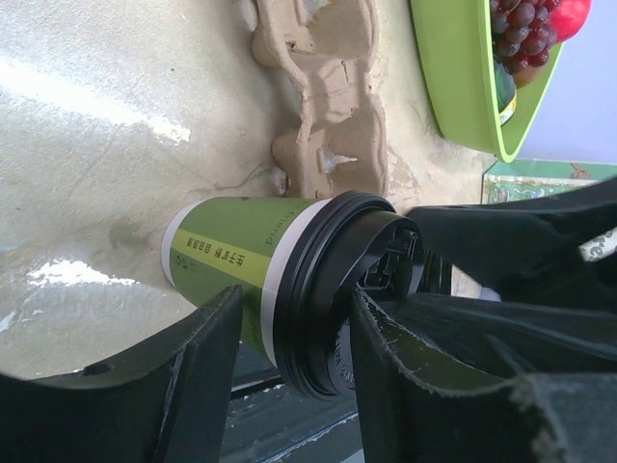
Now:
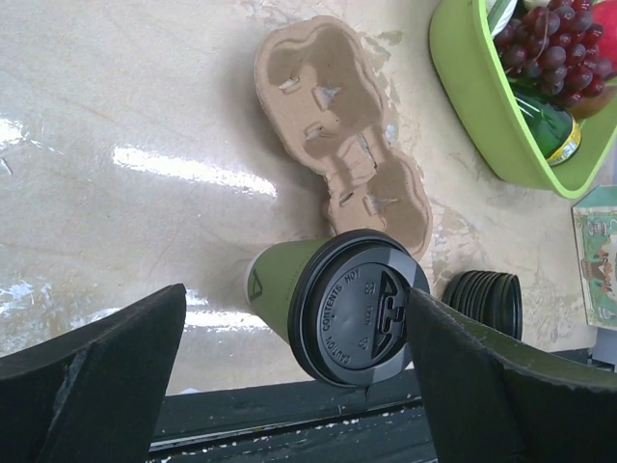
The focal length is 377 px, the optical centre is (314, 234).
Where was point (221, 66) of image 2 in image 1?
out of view
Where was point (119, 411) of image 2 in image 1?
on the gripper
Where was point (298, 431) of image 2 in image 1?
[245, 397]
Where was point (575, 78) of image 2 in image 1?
[531, 43]
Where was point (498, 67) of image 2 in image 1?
[487, 8]
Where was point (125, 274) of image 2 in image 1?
[29, 193]
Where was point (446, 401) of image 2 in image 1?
on the gripper
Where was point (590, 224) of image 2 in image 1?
[496, 191]
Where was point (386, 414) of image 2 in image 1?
hidden
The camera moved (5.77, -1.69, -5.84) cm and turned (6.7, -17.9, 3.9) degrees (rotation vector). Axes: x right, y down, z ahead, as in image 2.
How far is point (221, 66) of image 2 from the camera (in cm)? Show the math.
In image 1: out of view, so can't triangulate
Depth by eye ≈ 27.5 cm
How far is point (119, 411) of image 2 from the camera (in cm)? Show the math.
In image 1: it moves with the camera, so can't triangulate
Depth by eye ≈ 9.7 cm
